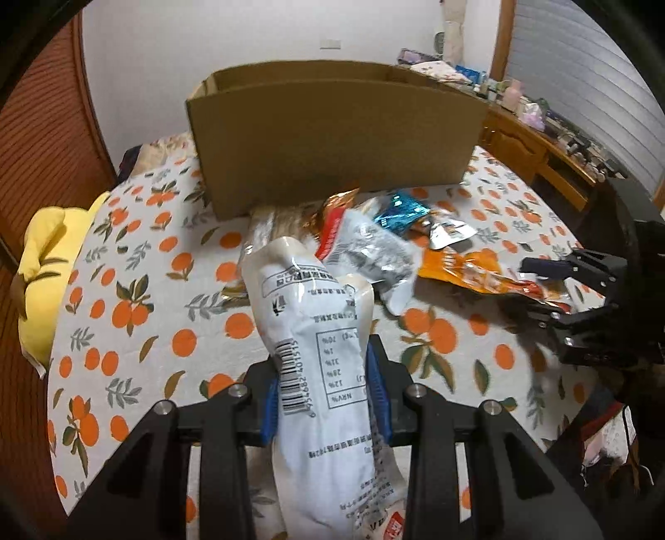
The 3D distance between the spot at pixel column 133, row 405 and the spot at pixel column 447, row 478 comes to 7.2 inches.
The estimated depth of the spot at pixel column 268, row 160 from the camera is 7.6 inches.
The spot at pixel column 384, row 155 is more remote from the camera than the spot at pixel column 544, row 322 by 3.3 inches.
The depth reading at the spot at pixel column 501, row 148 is 42.6 inches.
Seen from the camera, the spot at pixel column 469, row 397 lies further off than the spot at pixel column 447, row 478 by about 3.8 inches.
